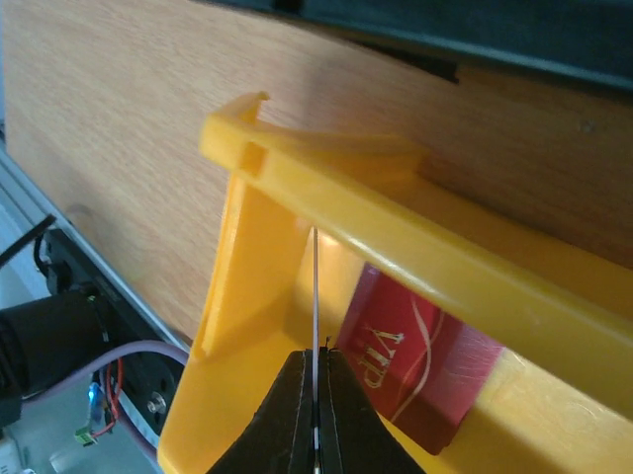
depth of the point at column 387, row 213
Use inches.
It's about 2.7 inches away.
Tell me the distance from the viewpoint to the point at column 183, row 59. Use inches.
The camera is 8.0 inches from the point at column 183, row 59.
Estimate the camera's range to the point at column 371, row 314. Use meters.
The depth is 0.146 meters.
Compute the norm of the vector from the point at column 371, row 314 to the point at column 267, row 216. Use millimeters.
Somewhere around 53 millimeters.
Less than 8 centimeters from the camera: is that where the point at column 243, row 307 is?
no
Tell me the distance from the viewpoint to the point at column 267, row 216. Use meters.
Estimated at 0.144 meters.
